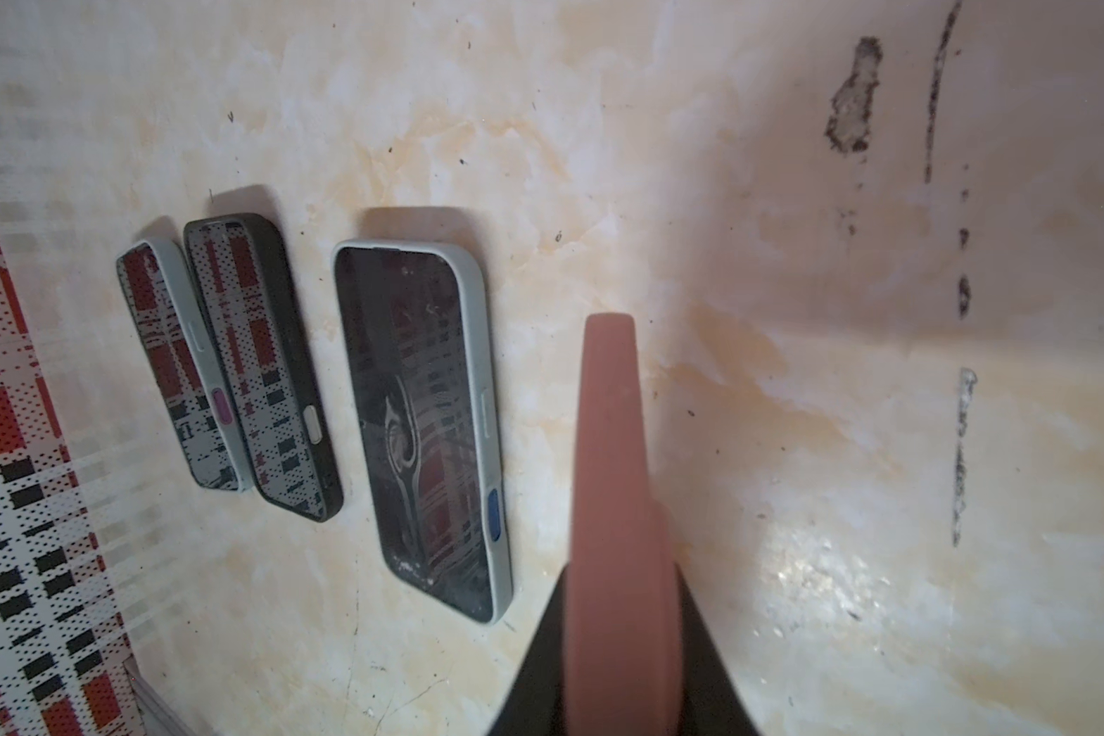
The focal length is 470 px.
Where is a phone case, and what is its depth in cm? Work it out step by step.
Position in the image: (234, 248)
Opposite edges: (226, 216), (308, 518)
Apparent size = sqrt((308 - 226)^2 + (518 - 216)^2) = 313 px
Actual size: about 14.9 cm
Distance from the camera = focal length * actual size / apparent size = 470 * 14.9 / 313 = 22.4 cm
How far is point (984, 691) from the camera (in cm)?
11.9
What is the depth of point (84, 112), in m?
0.30
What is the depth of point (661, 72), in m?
0.12
